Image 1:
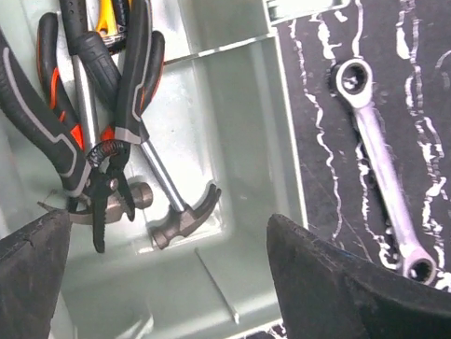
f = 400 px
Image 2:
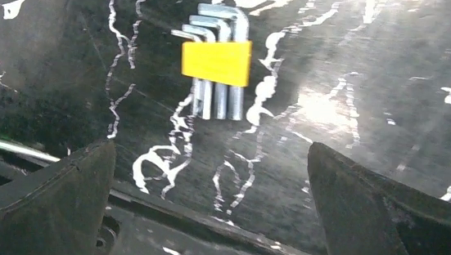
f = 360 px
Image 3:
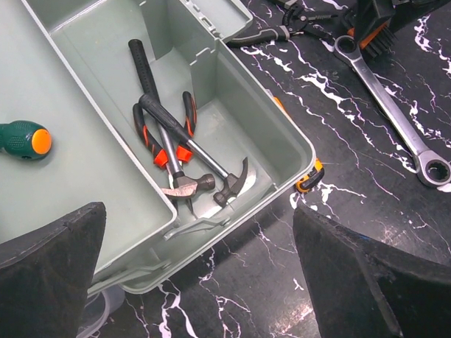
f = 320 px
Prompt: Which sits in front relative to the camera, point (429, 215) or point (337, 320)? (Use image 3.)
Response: Point (337, 320)

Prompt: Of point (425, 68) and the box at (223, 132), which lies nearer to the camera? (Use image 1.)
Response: The box at (223, 132)

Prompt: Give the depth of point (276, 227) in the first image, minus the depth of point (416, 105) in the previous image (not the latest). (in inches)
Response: -2.2 in

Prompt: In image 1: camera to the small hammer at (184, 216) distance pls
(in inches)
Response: 12.4 in

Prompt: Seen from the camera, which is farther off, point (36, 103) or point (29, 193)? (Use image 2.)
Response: Point (36, 103)

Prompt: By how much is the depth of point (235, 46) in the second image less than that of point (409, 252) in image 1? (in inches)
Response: 8.8 in

